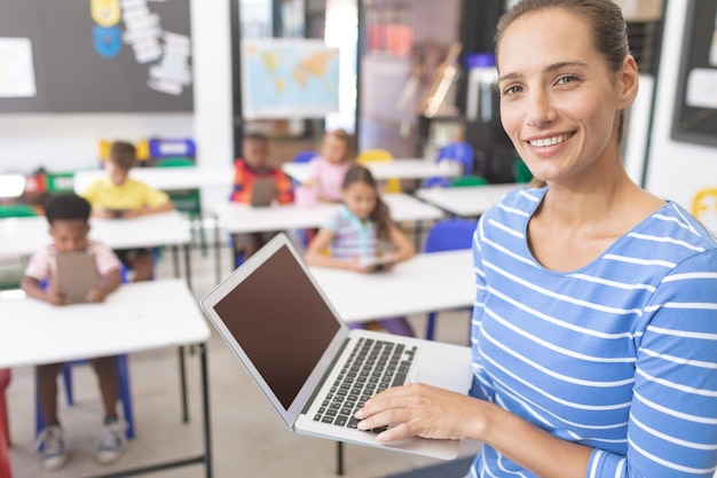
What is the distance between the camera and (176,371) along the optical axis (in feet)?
10.6

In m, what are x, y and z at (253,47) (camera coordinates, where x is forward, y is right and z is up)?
(5.36, -0.92, 1.68)

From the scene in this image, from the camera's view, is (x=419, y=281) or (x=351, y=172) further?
(x=351, y=172)

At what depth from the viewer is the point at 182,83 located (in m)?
5.18

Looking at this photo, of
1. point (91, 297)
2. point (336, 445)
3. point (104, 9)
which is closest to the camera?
point (91, 297)

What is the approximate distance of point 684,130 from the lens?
4266 millimetres

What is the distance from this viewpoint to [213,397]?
297 cm

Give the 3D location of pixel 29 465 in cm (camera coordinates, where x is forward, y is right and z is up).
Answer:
(243, -131, -90)

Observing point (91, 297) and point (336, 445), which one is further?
point (336, 445)

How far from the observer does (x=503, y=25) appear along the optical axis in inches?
36.5

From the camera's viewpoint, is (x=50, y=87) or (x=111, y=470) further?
(x=50, y=87)

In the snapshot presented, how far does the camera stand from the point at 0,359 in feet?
5.71

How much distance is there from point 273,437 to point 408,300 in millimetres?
946

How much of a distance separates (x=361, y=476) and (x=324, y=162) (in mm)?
2429

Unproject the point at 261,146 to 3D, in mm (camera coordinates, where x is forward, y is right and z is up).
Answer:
(4289, -681, 652)

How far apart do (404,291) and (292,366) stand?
1272 millimetres

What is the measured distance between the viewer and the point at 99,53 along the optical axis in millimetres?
4891

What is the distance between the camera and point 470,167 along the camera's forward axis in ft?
17.0

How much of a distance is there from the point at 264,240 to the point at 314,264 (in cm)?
163

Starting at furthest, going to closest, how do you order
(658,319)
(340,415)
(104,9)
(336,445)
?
(104,9) → (336,445) → (340,415) → (658,319)

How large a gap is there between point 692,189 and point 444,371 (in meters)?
3.78

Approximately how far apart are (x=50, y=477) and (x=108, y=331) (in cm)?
85

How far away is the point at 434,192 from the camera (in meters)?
4.23
